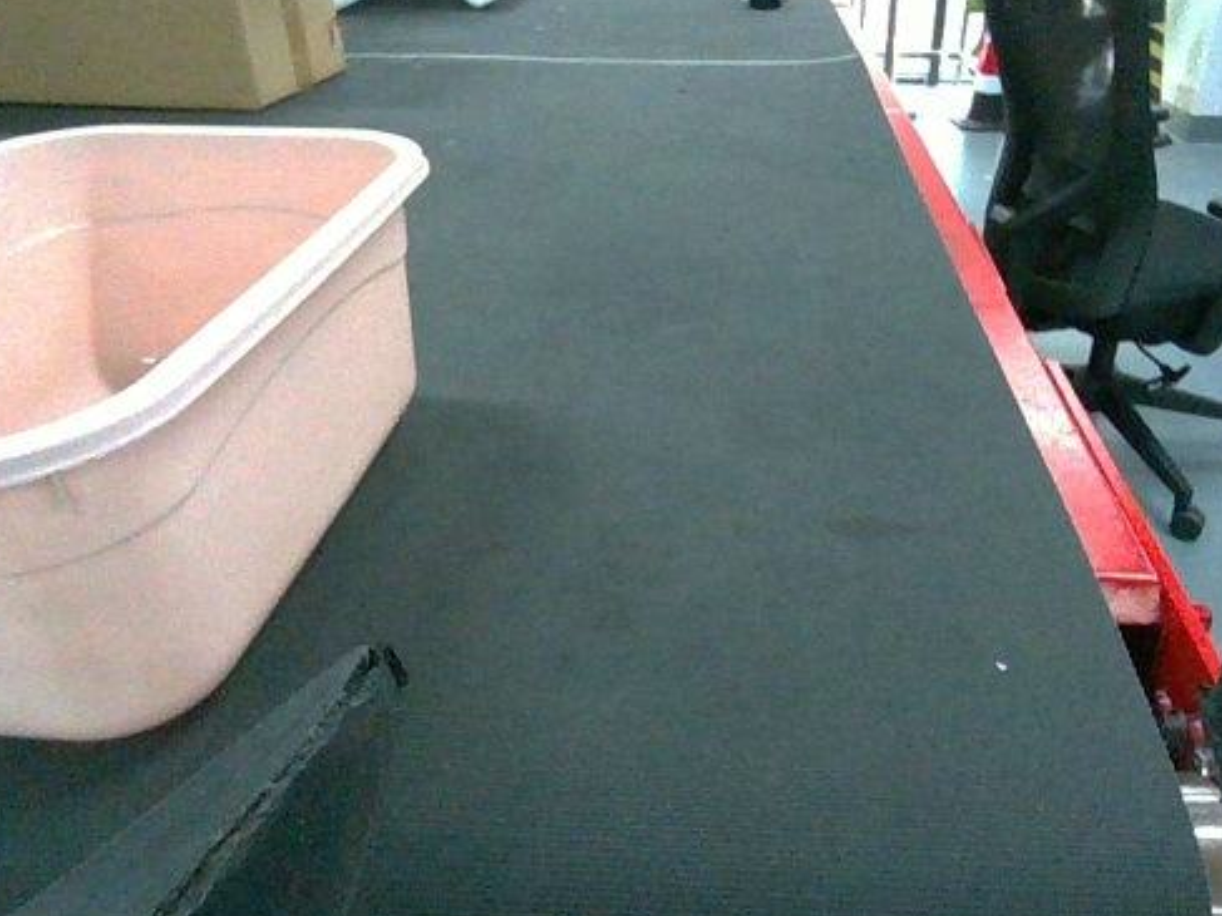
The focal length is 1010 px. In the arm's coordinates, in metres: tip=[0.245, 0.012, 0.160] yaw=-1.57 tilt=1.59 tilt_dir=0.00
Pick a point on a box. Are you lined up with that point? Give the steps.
Box: at (116, 505)
Spot straight below the gripper: below the picture
Gap right in the picture ≈ -0.189 m
Gap up in the picture ≈ 0.175 m
Picture right, in the arm's axes = (cos(yaw), sin(yaw)) = (cos(-1.57), sin(-1.57)) = (0.001, -1.000)
Picture up, in the arm's axes = (-sin(yaw), cos(yaw)) = (1.000, 0.001)
Move = gap right * picture right + gap up * picture up = -0.189 * (0.001, -1.000) + 0.175 * (1.000, 0.001) = (0.175, 0.189) m
New position = tip + move = (0.245, 0.012) + (0.175, 0.189) = (0.420, 0.201) m
Length of the move = sqrt(0.175^2 + 0.189^2) = 0.258 m
Lined up (within 0.02 m)? 0.258 >= 0.02, so no
